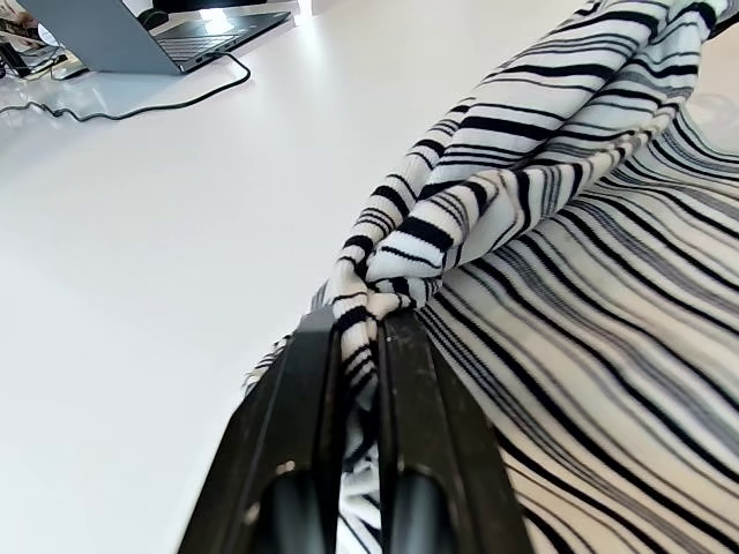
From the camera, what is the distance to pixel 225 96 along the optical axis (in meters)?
0.41

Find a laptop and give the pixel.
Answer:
[113,37]

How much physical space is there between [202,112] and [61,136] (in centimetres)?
20.6

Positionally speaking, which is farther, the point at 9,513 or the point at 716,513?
the point at 9,513

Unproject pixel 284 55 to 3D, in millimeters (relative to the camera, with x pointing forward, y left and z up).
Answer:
(467, 117, 322)

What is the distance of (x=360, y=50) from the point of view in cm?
42.1

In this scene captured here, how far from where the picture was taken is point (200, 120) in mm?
383

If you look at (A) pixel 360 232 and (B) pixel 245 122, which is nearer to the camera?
(A) pixel 360 232

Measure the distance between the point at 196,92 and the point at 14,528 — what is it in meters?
0.46

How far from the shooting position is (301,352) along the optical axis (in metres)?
0.07

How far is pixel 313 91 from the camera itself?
1.228 ft

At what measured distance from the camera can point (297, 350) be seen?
0.07 metres

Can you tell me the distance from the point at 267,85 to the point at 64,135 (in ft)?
0.89

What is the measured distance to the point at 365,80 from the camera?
0.36 m

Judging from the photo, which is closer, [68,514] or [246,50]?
[68,514]

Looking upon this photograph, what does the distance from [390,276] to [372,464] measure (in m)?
0.04

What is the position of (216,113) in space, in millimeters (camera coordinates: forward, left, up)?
(387, 172, 202)

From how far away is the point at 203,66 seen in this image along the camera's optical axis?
49.2 cm
